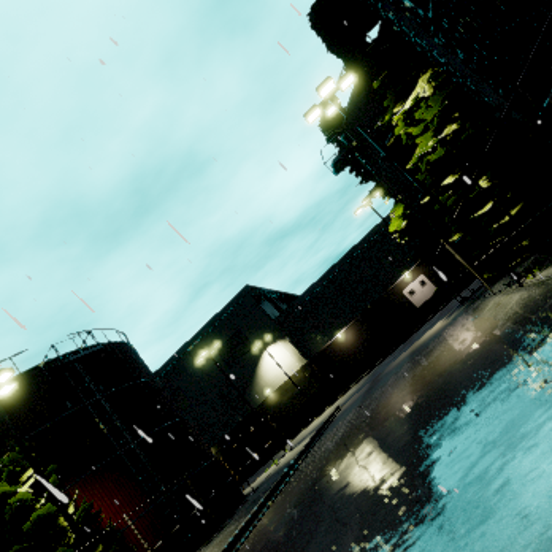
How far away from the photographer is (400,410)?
14648mm

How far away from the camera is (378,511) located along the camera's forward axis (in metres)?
7.55

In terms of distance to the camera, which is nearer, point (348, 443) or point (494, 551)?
point (494, 551)

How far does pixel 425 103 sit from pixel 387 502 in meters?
15.4

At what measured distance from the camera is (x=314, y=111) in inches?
779

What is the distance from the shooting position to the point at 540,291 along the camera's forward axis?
42.9 feet

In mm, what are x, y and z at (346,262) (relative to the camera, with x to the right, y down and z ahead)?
(7605, -1517, 54945)

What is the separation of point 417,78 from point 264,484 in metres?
22.6

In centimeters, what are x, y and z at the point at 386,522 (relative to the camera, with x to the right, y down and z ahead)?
(146, 326, 682)

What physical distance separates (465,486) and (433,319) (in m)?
46.2

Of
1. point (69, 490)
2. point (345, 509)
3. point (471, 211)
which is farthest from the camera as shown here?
point (69, 490)

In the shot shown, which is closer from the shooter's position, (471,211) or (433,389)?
(433,389)

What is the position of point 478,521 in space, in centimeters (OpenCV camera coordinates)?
(188, 227, 480)

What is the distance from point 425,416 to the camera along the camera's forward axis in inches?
434

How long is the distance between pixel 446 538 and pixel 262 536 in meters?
10.1

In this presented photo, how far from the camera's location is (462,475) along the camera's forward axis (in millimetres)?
6185

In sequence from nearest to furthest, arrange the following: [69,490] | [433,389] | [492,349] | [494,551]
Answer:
[494,551] → [492,349] → [433,389] → [69,490]

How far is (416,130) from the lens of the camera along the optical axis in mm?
19345

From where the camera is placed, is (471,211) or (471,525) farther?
(471,211)

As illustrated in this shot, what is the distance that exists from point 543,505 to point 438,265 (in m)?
55.2

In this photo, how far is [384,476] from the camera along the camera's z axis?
9.13 m

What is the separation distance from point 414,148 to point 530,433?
22.2m

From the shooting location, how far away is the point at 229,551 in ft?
50.4
